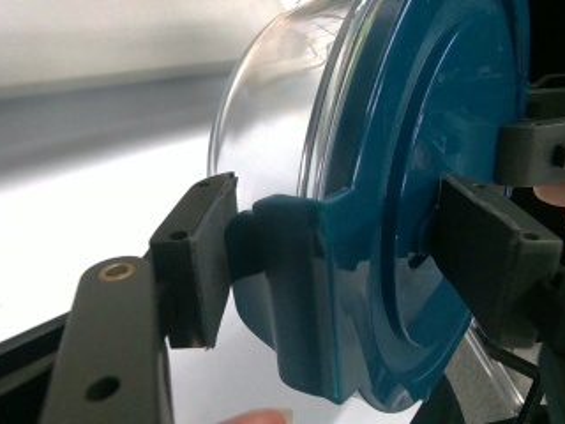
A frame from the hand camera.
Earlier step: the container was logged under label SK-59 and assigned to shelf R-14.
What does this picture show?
It shows a gripper with dark jaws at a clear, rounded container that has a glossy teal lid.
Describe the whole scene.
A clear container with a teal lid is tipped on its side between the dark jaws of a gripper. Behind it is a bright white surface, with darker areas on the right. Bits of a person's fingers show at the bottom and right edges.
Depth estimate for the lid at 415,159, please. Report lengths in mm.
97 millimeters
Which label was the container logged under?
SK-59
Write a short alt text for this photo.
Dark gripper jaws around a clear container with a teal lid.
